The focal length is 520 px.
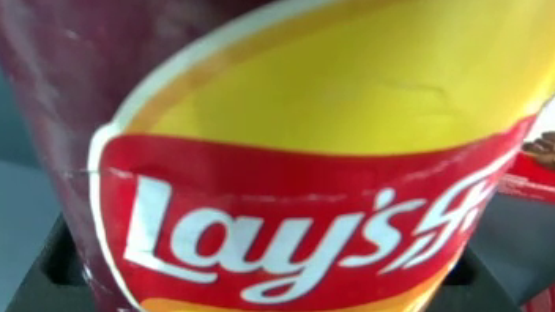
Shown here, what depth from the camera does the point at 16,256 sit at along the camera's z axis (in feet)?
1.08

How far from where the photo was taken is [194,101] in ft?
0.14

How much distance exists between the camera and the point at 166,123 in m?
0.04

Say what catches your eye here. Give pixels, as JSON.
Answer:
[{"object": "held can", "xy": [287, 177]}]

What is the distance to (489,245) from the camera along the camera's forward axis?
40.5 cm

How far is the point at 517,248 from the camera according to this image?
0.41 m

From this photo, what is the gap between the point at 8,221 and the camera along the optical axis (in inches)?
13.62

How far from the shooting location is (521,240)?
411 millimetres

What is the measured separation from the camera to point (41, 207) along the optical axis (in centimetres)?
35.7
